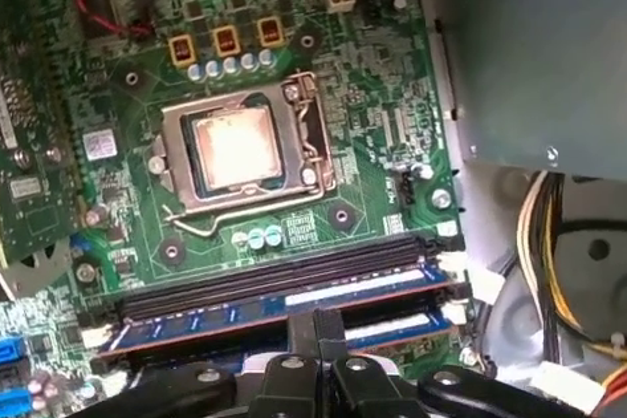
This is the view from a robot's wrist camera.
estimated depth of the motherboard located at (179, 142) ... 21.9 cm
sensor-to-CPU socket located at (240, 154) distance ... 21.9 cm
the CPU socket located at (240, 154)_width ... 5.2 cm
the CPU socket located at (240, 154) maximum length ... 7.3 cm
